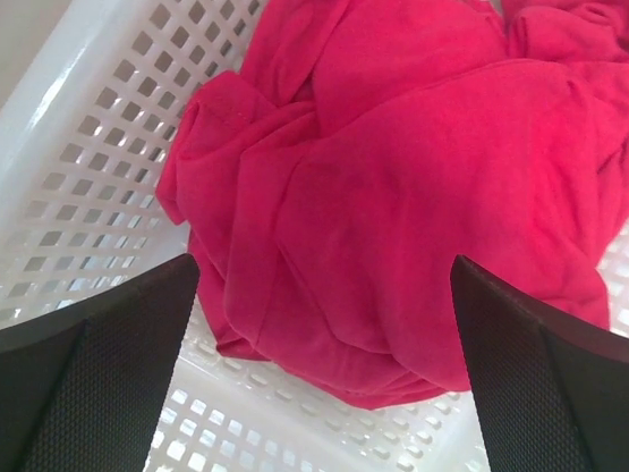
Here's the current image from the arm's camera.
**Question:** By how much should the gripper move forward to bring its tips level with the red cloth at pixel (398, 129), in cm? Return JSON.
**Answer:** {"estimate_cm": 5.8}

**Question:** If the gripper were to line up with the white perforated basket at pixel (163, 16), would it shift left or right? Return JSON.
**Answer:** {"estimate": "left"}

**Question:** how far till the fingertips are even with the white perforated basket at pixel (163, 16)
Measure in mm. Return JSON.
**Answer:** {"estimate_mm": 49}

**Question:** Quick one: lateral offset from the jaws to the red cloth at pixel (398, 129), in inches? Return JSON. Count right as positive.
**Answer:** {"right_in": 1.2}

